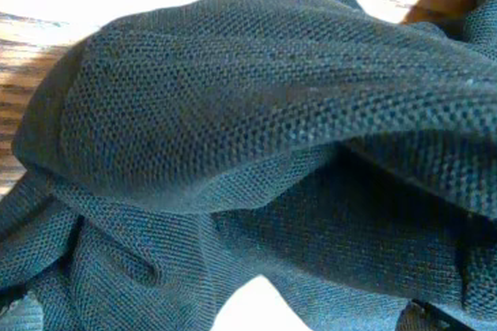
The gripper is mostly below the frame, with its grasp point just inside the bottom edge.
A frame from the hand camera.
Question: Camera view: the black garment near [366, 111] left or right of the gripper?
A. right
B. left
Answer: A. right

